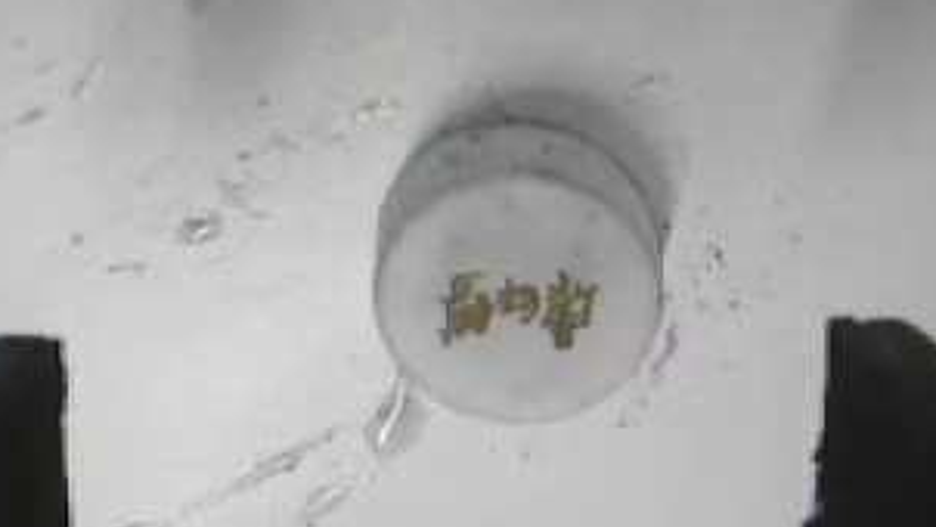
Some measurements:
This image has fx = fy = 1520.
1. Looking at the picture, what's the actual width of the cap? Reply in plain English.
Probably around 28 millimeters.
